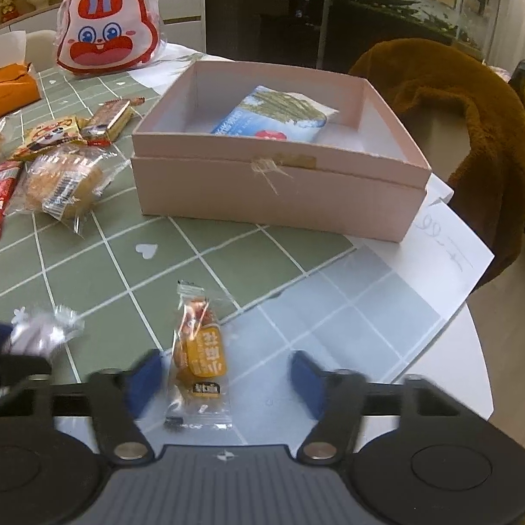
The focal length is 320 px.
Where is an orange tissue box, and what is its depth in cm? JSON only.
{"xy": [4, 89], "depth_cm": 38.6}
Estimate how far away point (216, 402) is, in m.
0.15
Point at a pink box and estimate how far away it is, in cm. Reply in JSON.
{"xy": [358, 181], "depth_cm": 18.6}
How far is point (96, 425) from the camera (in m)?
0.06
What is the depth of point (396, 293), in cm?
19.4
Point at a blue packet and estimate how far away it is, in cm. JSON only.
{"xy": [270, 115], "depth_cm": 26.1}
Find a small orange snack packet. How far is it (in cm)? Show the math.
Position in the image: (198, 381)
Opposite edges: (172, 354), (225, 355)
Size in pixels = sqrt((225 - 172)^2 + (355 - 354)^2) = 53 px
True size: about 2.7 cm
Depth = focal length * true size / size in pixels = 320 * 2.7 / 53 = 16.3 cm
